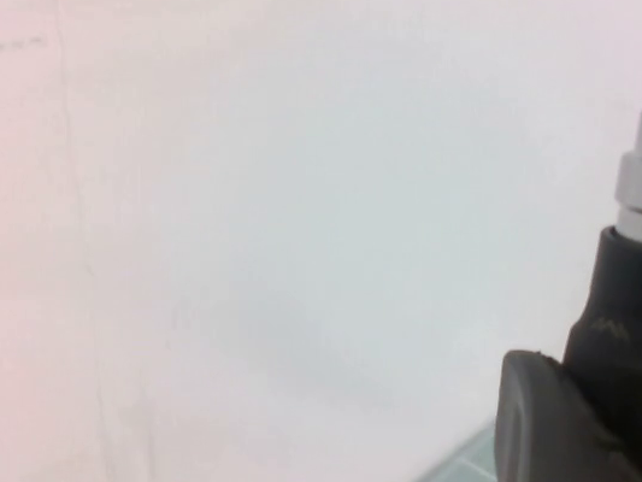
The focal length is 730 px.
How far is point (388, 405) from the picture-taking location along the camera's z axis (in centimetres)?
45.9

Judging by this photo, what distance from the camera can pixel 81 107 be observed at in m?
0.290

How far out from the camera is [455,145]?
1.504ft

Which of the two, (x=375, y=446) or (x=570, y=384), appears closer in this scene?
(x=570, y=384)

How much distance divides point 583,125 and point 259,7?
0.317 m

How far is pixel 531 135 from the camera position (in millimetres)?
515

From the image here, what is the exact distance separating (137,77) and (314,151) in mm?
106

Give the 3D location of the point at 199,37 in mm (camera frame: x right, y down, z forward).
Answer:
(-53, -89, 325)

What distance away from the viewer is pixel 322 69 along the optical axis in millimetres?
378

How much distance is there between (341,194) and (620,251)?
11.51 inches

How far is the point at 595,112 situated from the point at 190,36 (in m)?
0.368

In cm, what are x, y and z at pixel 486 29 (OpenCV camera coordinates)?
(10.2, -13.1, 45.5)

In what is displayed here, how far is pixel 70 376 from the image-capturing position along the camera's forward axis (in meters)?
0.298

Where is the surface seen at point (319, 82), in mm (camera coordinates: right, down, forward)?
(-1, -82, 378)

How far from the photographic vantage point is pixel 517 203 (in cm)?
52.3

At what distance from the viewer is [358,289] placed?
0.415m

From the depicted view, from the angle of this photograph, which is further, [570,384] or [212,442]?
[212,442]

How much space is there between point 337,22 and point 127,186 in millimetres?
147

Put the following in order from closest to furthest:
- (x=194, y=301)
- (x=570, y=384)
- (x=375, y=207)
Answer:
(x=570, y=384), (x=194, y=301), (x=375, y=207)

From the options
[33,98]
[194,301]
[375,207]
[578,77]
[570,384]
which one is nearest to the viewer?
[570,384]

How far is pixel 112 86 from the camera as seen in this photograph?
29.8 centimetres

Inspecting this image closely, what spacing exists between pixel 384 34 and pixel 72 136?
0.188 m

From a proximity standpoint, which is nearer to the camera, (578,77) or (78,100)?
(78,100)
